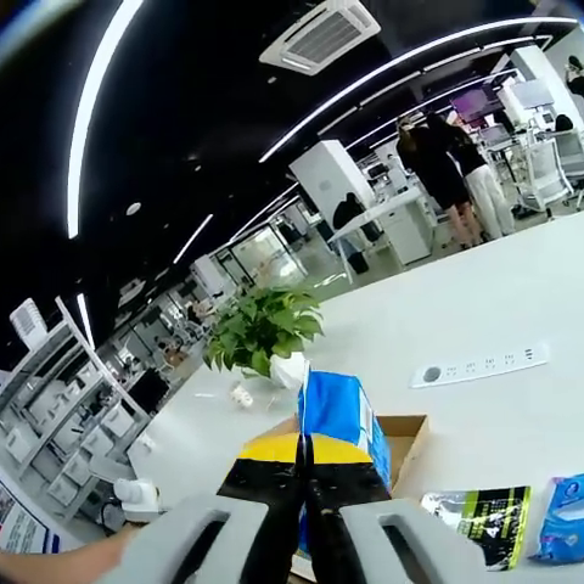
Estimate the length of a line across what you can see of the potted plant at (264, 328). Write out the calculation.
Physical size ≈ 36.5 cm
Opposite edges: (216, 366), (309, 293)
Apparent size = √((309 − 216)² + (366 − 293)²) = 118 px
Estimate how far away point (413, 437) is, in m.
0.369
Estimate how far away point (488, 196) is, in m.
1.904
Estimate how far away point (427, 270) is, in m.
0.882
